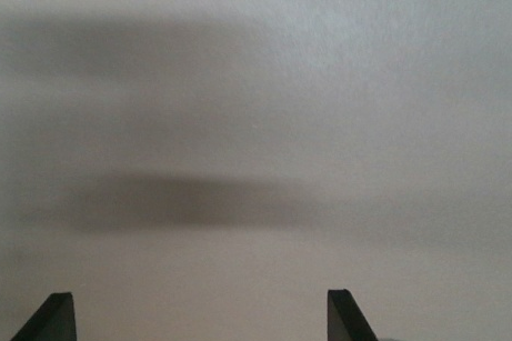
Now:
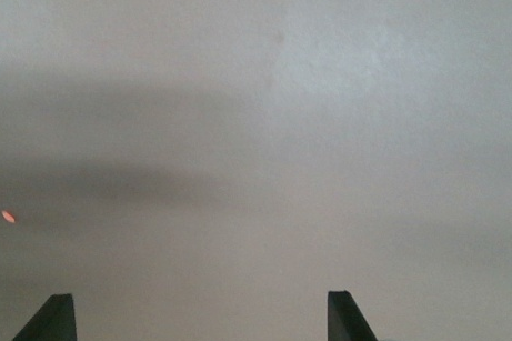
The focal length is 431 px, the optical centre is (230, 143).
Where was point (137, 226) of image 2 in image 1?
out of view
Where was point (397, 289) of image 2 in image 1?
out of view
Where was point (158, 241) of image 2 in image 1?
out of view
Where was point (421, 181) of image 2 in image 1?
[265, 243]
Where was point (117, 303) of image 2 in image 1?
out of view
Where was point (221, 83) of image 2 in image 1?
out of view
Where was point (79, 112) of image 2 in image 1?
out of view
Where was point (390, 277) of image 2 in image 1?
out of view
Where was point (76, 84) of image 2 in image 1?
out of view
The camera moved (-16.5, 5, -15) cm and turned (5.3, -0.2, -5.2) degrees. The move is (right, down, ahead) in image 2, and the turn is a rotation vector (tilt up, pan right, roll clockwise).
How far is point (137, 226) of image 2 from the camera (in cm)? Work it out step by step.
Match in image 1: out of view, so can't triangulate
Depth by eye ≈ 41.5 cm
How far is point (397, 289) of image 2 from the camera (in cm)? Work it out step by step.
Match in image 1: out of view, so can't triangulate
Depth by eye ≈ 42.3 cm
